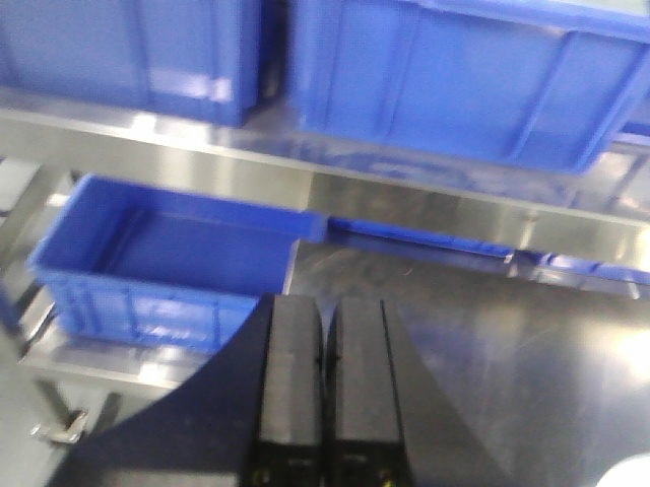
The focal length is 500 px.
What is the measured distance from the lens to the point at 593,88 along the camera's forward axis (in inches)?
18.10

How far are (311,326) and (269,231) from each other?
1000 millimetres

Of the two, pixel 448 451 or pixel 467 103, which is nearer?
pixel 448 451

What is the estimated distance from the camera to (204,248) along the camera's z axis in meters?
1.052

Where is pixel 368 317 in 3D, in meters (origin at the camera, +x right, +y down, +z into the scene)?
(0.012, 0.021, 0.109)

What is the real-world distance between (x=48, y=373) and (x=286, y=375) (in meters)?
0.912

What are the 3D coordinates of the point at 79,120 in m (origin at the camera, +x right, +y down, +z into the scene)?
(-0.216, -0.092, 0.471)

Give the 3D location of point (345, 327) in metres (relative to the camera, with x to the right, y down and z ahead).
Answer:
(0.007, 0.022, 0.105)

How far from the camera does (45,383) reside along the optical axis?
93.1cm

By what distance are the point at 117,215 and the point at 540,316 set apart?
0.840 meters

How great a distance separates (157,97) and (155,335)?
0.501 metres

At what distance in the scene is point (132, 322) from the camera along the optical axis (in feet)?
2.766

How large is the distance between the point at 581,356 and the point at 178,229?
0.822 meters

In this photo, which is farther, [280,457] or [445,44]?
[445,44]

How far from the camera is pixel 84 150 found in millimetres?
480

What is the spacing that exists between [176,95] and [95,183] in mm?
520

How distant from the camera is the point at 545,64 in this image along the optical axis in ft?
1.469

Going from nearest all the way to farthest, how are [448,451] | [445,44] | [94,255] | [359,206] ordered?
1. [448,451]
2. [445,44]
3. [359,206]
4. [94,255]

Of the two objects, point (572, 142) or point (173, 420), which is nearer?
point (173, 420)

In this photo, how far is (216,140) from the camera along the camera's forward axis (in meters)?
0.477

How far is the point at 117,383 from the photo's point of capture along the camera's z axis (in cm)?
83.5

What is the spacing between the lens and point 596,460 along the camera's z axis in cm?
40.0

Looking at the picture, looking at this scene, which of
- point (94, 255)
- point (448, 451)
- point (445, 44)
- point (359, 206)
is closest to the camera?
point (448, 451)
